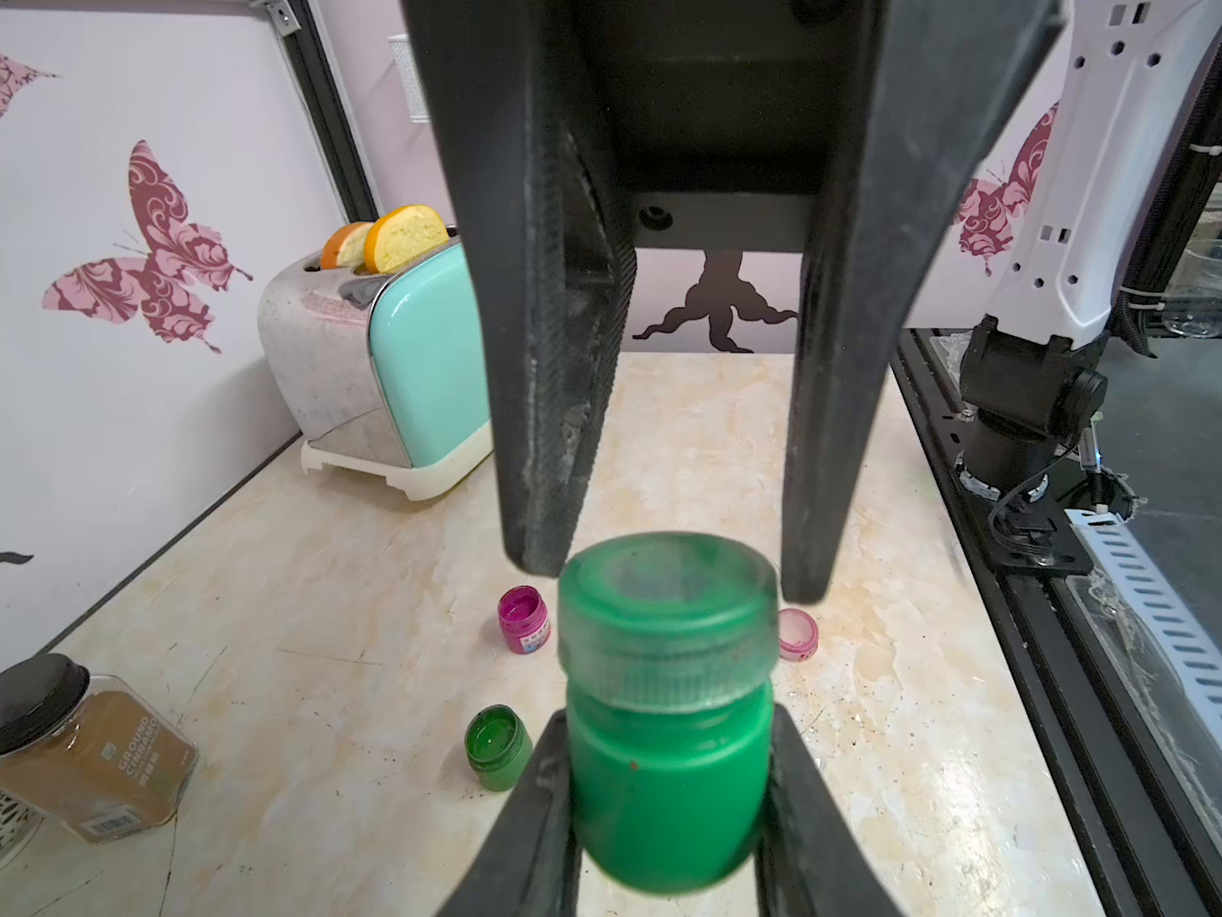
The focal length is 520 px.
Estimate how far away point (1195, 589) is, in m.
0.378
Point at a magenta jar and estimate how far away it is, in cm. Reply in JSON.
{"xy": [522, 607], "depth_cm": 37.6}
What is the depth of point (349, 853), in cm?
28.3
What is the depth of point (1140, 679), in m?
0.327
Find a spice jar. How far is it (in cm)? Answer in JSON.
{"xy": [78, 749], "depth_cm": 25.9}
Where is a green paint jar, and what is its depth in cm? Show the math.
Pixel: (666, 597)
Edges: (567, 713), (772, 713)
Size in pixels = 772 - 567 = 205 px
Physical size ~ 2.9 cm
Distance = focal length * physical size / size in pixels = 520 * 2.9 / 205 = 7.4 cm
